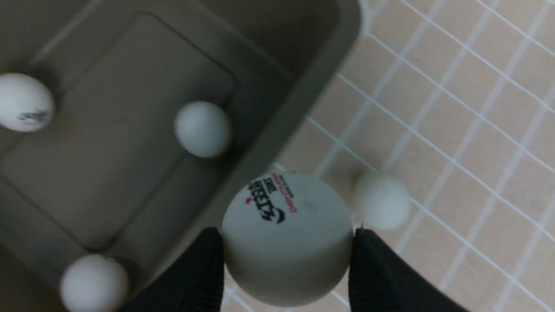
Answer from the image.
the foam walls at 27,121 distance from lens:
Not in the image.
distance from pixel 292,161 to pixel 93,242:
155 mm.
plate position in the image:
Not in view.
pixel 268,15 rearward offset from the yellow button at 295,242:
Yellow button not visible.
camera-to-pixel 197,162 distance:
299 mm.
